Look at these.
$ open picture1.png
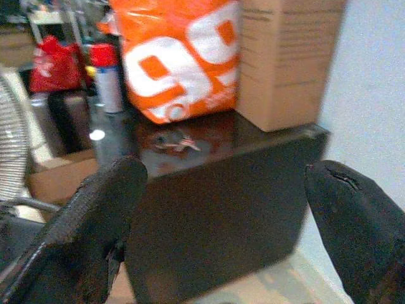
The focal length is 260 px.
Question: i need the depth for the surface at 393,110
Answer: Roughly 52.3 centimetres

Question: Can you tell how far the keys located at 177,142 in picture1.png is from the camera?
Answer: Roughly 61.2 centimetres

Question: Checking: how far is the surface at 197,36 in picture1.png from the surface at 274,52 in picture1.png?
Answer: Roughly 18.2 centimetres

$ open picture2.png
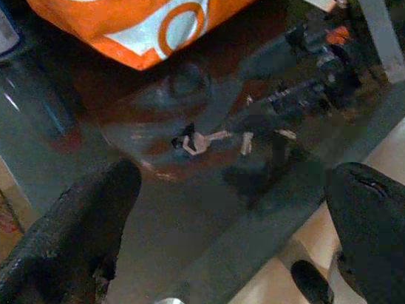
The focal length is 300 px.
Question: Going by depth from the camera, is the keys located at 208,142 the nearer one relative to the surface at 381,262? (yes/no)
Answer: No

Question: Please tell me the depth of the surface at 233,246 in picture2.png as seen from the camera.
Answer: Roughly 19.9 centimetres

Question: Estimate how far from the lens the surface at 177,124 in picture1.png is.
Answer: Roughly 68.5 centimetres

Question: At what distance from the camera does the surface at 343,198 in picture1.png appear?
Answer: Roughly 7.6 centimetres

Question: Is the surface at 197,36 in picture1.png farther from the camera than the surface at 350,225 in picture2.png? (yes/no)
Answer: Yes

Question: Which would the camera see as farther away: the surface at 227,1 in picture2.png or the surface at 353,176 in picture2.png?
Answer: The surface at 227,1 in picture2.png

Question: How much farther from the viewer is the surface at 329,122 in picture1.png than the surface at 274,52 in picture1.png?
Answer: Roughly 12.4 centimetres

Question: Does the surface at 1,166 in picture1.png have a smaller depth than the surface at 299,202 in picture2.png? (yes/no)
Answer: No

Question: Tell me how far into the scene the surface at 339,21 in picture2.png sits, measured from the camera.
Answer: Roughly 16.0 centimetres

